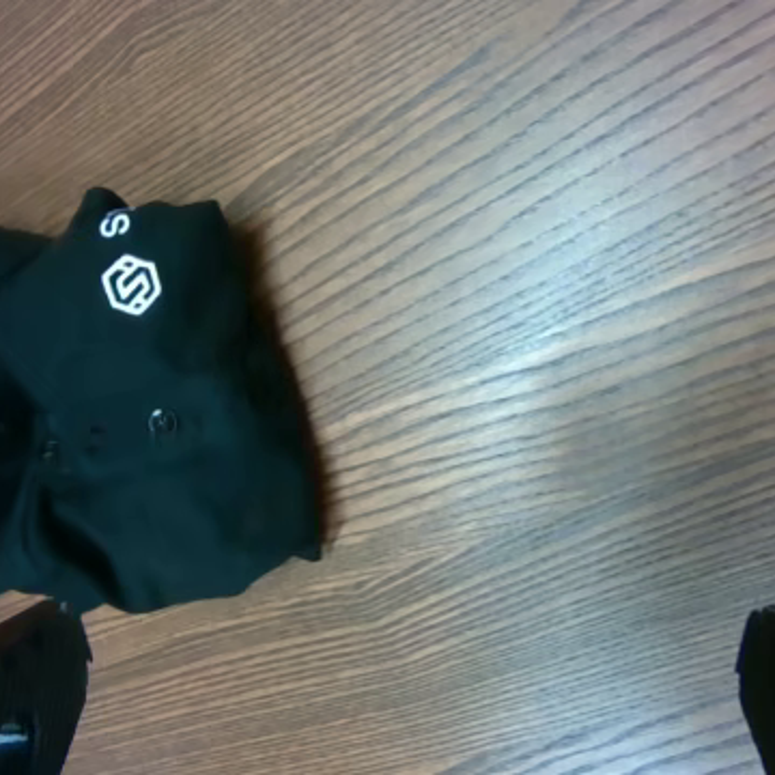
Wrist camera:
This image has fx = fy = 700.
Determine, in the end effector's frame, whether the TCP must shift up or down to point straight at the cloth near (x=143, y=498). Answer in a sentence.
For pointing at the cloth near (x=143, y=498), the required vertical shift in the tool frame is down.
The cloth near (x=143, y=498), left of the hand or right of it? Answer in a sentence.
Compared with the jaws, the cloth near (x=143, y=498) is off to the left.
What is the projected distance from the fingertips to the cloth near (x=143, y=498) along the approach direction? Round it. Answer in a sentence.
The axial distance from the jaws to the cloth near (x=143, y=498) is 18 cm.
